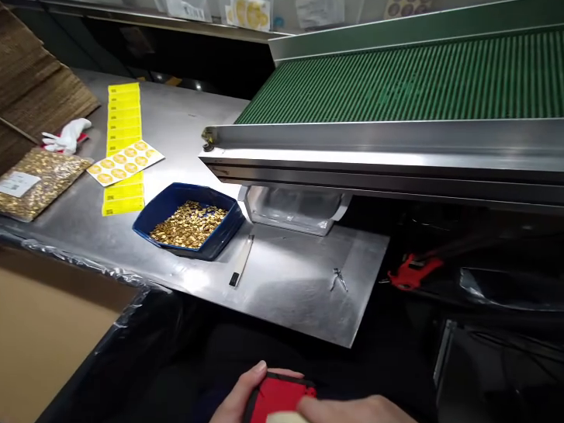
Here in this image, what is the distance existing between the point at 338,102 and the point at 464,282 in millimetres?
623

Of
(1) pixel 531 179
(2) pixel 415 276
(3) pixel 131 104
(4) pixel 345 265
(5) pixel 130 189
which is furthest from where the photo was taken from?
(3) pixel 131 104

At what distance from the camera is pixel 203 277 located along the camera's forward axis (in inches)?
18.27

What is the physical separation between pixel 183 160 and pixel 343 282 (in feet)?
1.751

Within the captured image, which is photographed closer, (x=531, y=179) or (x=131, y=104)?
(x=531, y=179)

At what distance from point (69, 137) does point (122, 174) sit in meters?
0.202

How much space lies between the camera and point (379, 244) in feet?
1.608

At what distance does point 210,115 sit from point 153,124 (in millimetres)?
156

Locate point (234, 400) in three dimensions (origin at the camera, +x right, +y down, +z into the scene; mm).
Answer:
(-51, 271, 234)

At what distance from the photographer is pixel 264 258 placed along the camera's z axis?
48.2cm

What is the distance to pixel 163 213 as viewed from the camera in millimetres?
501

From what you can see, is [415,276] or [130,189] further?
[130,189]

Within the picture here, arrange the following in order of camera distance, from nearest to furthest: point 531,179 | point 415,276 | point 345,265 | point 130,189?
point 531,179 < point 345,265 < point 415,276 < point 130,189

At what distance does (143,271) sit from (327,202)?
42.0 cm

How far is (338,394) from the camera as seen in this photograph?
0.352 m

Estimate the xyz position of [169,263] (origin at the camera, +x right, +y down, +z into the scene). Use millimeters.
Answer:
(-227, 140, 479)

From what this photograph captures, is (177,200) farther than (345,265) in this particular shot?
Yes

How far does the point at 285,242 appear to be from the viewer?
0.502 m

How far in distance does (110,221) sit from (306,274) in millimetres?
450

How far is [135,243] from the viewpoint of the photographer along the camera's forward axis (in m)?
0.502

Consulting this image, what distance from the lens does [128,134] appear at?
2.264 feet

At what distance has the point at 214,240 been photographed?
0.438 metres

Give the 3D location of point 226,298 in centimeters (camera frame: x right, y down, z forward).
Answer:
(-10.5, 21.7, 43.8)
